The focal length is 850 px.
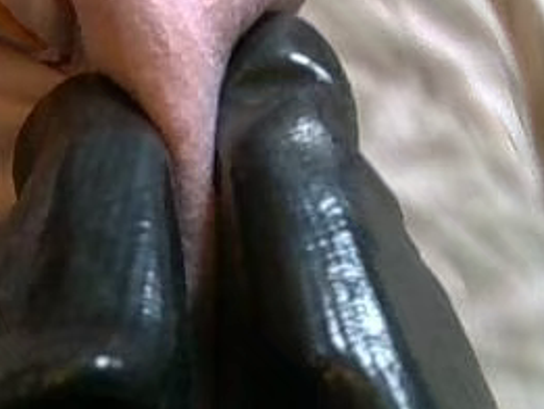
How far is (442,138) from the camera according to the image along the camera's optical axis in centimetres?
24.4

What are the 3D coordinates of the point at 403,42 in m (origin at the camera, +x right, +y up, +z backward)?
(0.039, 0.050, -0.260)

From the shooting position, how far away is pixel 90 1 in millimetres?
74

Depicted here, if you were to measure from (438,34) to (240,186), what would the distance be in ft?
0.69

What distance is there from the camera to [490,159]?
24.2 centimetres

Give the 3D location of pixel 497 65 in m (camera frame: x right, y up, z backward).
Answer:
(0.066, 0.042, -0.260)

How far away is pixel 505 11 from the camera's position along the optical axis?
0.27 meters

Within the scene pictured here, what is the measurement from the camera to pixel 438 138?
24.4 cm

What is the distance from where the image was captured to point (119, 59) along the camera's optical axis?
0.234 ft

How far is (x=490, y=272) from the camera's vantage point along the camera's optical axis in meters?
0.22

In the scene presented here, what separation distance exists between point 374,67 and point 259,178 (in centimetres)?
19.6

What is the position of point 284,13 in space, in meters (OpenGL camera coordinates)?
(0.001, 0.021, -0.092)

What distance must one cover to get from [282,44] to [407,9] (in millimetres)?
195

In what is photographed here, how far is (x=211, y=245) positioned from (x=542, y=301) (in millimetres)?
170

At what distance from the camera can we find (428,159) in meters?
0.24

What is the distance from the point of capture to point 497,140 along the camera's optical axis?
24.6 centimetres

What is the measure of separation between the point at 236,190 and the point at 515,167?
7.42 inches

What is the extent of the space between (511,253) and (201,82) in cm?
16.9
